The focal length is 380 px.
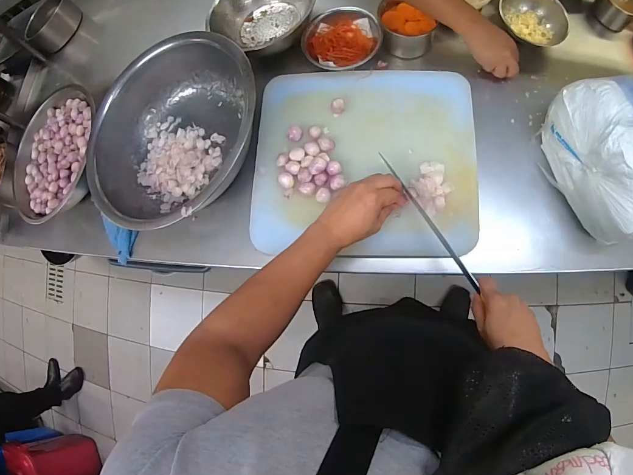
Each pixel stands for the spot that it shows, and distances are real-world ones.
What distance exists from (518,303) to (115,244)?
74.6 centimetres

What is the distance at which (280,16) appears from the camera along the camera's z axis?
2.278 feet

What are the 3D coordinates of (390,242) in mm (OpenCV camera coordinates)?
(115, 9, 582)

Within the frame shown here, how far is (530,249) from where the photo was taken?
1.957 feet

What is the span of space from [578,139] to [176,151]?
72.7 centimetres

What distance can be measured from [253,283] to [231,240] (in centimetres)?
21.6

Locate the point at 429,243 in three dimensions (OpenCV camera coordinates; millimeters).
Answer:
(180, 11, 583)

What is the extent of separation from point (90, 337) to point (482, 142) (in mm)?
1995

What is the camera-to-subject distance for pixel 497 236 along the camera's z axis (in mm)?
626

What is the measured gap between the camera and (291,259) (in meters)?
0.496

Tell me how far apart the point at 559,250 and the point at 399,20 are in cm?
52.2

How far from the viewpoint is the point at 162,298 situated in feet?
5.258

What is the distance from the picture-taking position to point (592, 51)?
592 millimetres

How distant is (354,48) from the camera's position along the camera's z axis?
667 mm

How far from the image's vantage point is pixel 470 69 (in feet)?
2.108

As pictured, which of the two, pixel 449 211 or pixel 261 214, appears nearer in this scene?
pixel 449 211

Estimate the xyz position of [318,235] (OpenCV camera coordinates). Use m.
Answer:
(0.002, -0.003, 0.513)

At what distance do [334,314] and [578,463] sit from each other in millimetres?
1303

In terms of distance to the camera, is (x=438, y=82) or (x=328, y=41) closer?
(x=438, y=82)

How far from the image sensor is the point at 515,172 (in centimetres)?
61.5
